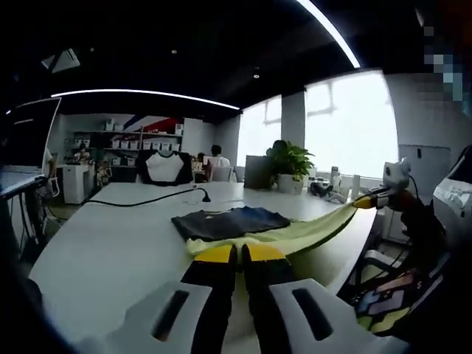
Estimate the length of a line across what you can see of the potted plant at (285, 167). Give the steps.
Physical span ≈ 32.0 cm
Edge pixels: (277, 185), (296, 146)
Apparent span = √((296 − 277)² + (185 − 146)²) = 43 px
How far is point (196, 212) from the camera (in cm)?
46.8
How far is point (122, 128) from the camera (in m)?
3.901
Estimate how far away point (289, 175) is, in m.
1.069
